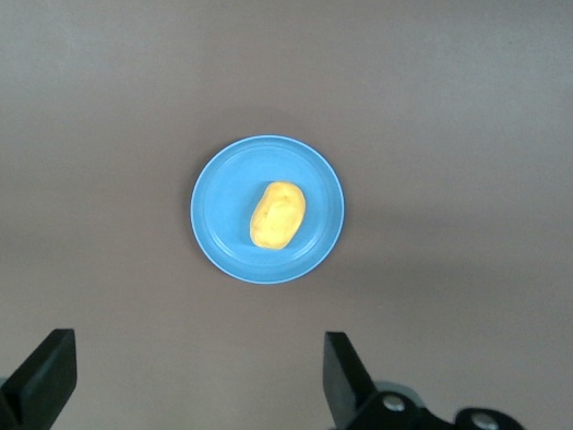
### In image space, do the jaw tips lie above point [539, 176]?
No.

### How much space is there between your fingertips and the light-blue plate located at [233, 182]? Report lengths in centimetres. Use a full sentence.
The straight-line distance between the gripper tips and the light-blue plate located at [233, 182] is 40.0 centimeters.

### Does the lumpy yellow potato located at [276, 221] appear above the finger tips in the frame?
Yes.

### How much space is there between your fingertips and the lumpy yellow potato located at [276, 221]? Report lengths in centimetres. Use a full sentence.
The straight-line distance between the gripper tips and the lumpy yellow potato located at [276, 221] is 36.3 centimeters.

